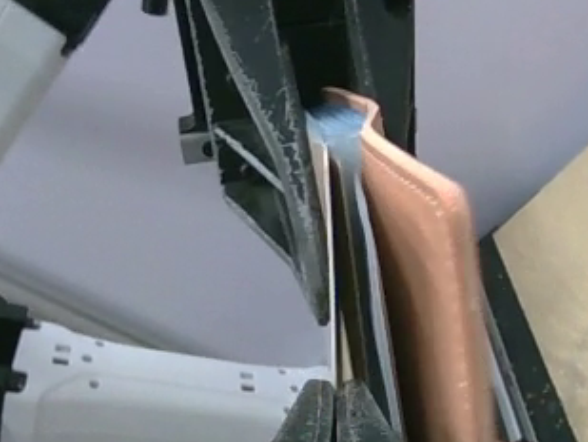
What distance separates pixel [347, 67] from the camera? About 9 inches.
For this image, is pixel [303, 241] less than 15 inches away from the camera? Yes.
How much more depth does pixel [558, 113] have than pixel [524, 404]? About 5 inches.
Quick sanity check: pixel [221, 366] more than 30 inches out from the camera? No.
